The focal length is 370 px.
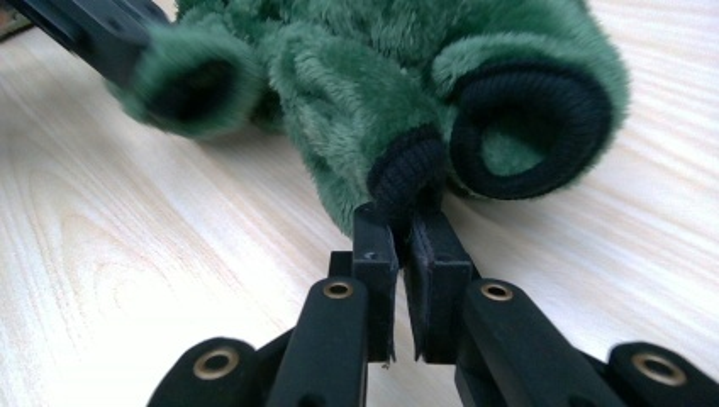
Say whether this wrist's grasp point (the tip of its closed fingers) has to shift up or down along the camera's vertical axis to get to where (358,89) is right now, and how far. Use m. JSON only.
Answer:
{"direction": "up", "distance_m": 0.033}

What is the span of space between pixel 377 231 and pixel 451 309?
2.2 centimetres

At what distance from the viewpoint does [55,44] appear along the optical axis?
9.93 inches

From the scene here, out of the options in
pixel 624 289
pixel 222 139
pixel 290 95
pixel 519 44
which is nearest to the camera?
pixel 519 44

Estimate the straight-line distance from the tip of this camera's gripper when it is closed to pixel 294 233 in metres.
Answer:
0.051

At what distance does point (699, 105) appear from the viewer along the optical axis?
6.30 inches

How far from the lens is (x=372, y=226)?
0.084 meters

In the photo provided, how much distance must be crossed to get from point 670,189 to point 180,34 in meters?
0.182

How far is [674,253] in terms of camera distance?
12.8cm

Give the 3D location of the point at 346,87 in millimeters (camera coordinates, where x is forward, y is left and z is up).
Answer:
(88, 3, 28)

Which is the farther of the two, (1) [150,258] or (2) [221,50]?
(1) [150,258]

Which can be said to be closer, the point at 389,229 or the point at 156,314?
the point at 389,229

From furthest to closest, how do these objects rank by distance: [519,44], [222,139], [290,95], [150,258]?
[222,139]
[150,258]
[290,95]
[519,44]

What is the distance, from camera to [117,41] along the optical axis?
108 mm

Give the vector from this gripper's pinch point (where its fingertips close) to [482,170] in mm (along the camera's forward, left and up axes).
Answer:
(0, -29, 17)

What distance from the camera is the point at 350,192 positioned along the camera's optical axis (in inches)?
3.94

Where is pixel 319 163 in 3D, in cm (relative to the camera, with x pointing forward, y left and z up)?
(11.1, 1.2, 1.2)

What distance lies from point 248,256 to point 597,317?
0.126 metres

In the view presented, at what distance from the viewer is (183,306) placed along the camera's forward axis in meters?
0.137

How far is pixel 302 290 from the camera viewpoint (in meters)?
0.136

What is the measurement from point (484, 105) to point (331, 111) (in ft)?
0.121

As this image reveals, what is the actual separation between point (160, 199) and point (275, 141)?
0.191ft

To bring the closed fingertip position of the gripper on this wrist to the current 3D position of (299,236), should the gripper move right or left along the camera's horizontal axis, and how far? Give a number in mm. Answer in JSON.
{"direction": "left", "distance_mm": 33}

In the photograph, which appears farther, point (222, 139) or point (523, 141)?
point (222, 139)

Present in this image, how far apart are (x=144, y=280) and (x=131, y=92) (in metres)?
0.072

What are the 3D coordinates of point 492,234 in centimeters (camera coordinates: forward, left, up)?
(14.0, -5.1, -1.2)

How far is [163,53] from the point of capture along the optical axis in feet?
0.365
